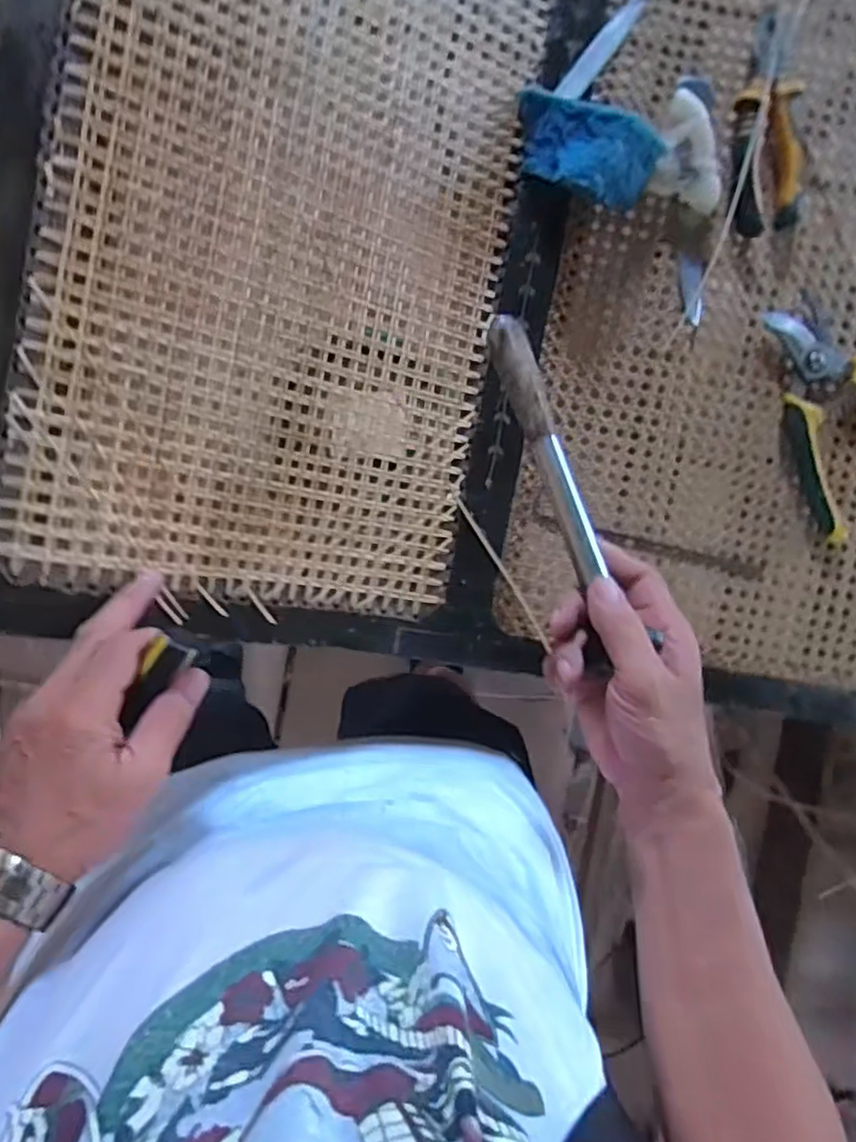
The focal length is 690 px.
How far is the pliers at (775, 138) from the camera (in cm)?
52.4
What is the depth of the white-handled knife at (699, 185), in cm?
52.4
